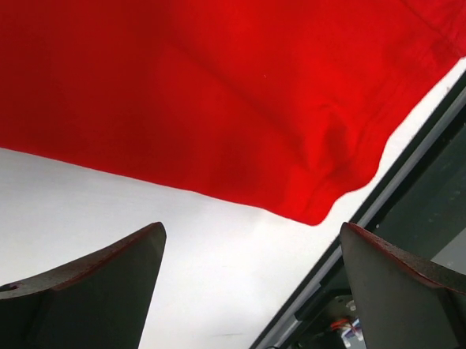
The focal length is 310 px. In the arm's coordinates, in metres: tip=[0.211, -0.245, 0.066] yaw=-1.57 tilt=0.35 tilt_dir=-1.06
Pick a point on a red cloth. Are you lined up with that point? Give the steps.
Red cloth: at (267, 104)
Spot straight below the gripper: (226, 172)
Error right in the picture: about 0.024 m
Error up in the picture: about 0.040 m
Picture right, in the arm's axes = (cos(yaw), sin(yaw)) = (cos(-1.57), sin(-1.57)) = (0.001, -1.000)
Picture up, in the arm's axes = (-sin(yaw), cos(yaw)) = (1.000, 0.001)
Move = error right * picture right + error up * picture up = 0.024 * (0.001, -1.000) + 0.040 * (1.000, 0.001) = (0.040, -0.024) m
New position = tip + move = (0.211, -0.245) + (0.040, -0.024) = (0.251, -0.269) m
Length of the move = sqrt(0.040^2 + (-0.024)^2) = 0.047 m
Lined up (within 0.02 m)? 0.047 >= 0.02, so no
